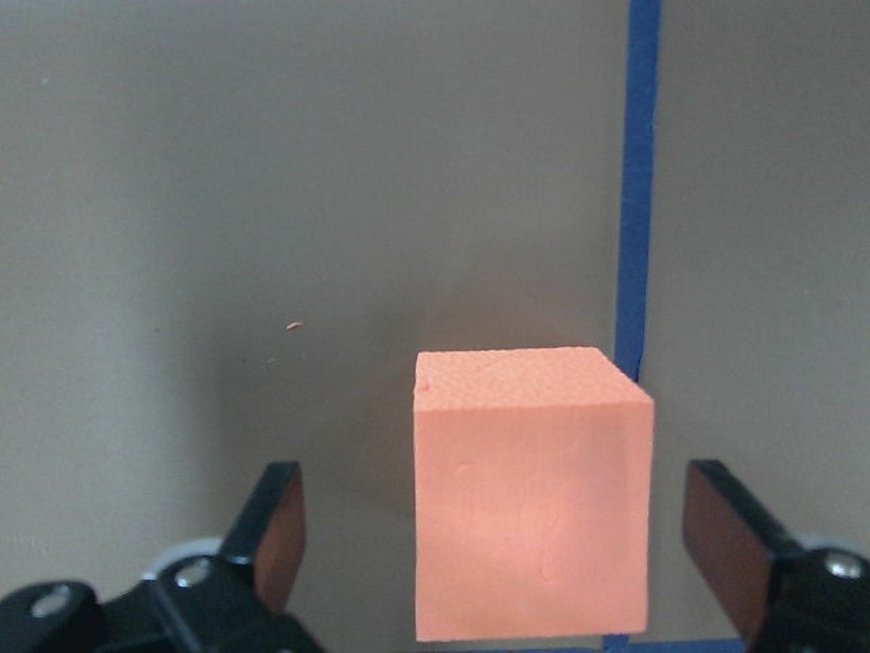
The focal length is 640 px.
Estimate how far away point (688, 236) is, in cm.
20.8
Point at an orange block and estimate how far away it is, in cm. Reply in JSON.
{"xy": [533, 438], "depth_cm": 15.7}
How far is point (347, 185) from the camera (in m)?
0.202
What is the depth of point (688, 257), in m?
0.209
